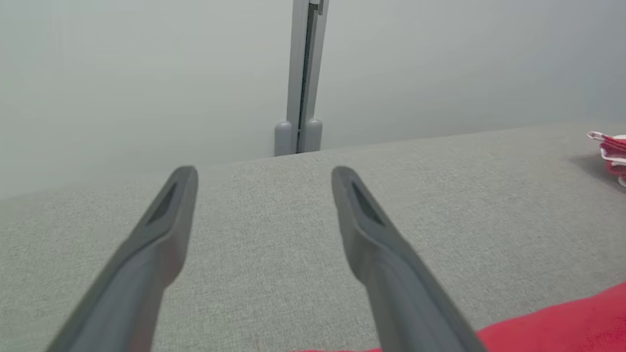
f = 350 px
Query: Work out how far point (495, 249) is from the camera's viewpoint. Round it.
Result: About 37 centimetres from the camera.
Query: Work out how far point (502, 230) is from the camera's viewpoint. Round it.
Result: About 39 centimetres from the camera.
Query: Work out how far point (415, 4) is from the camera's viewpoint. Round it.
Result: About 69 centimetres from the camera.
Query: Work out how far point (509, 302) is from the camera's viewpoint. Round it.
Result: About 33 centimetres from the camera.
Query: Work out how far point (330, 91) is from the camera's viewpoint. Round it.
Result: About 77 centimetres from the camera.
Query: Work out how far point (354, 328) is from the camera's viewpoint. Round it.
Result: About 30 centimetres from the camera.
